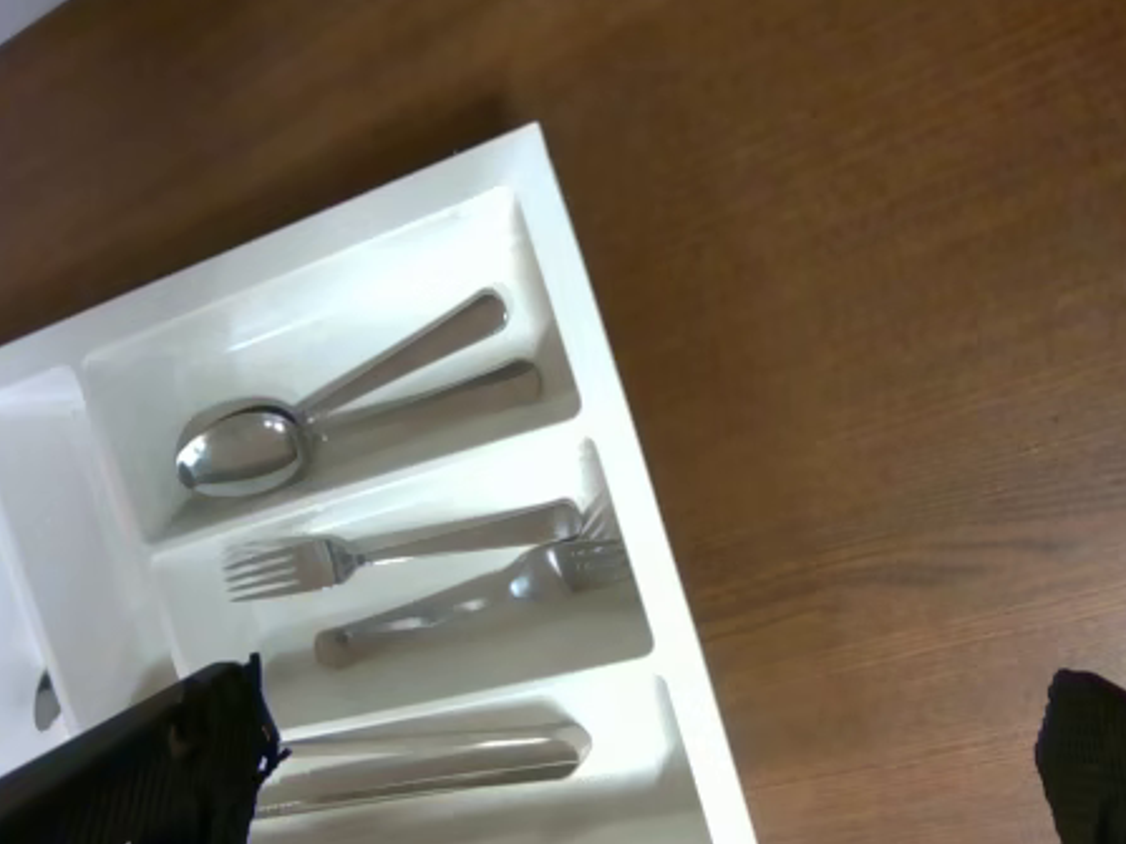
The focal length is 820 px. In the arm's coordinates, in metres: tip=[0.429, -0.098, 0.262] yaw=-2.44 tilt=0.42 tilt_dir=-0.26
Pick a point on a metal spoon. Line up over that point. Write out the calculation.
Metal spoon: pixel (243, 457)
Spot straight below the gripper: (805, 436)
Gap right in the picture ≈ -0.272 m
Gap up in the picture ≈ -0.019 m
Picture right, in the arm's axes = (cos(yaw), sin(yaw)) = (cos(-2.44), sin(-2.44)) = (-0.764, -0.645)
Picture up, in the arm's axes = (-sin(yaw), cos(yaw)) = (0.645, -0.764)
Move = gap right × picture right + gap up × picture up = -0.272 × (-0.764, -0.645) + (-0.019) × (0.645, -0.764) = (0.196, 0.190) m
New position = tip + move = (0.429, -0.098) + (0.196, 0.190) = (0.625, 0.092) m
Distance to move = √(0.196² + 0.190²) = 0.273 m
Lined up to begin with (within 0.02 m)? 0.273 ≥ 0.02, so no
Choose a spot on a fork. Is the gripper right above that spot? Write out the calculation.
Fork: pixel (306, 565)
Spot straight below the gripper: (805, 436)
Gap right in the picture ≈ -0.250 m
Gap up in the picture ≈ -0.076 m
Picture right, in the arm's axes = (cos(yaw), sin(yaw)) = (cos(-2.44), sin(-2.44)) = (-0.764, -0.645)
Picture up, in the arm's axes = (-sin(yaw), cos(yaw)) = (0.645, -0.764)
Move = gap right × picture right + gap up × picture up = -0.250 × (-0.764, -0.645) + (-0.076) × (0.645, -0.764) = (0.142, 0.219) m
New position = tip + move = (0.429, -0.098) + (0.142, 0.219) = (0.571, 0.121) m
Distance to move = √(0.142² + 0.219²) = 0.261 m
Lined up (within 0.02 m)? 0.261 ≥ 0.02, so no
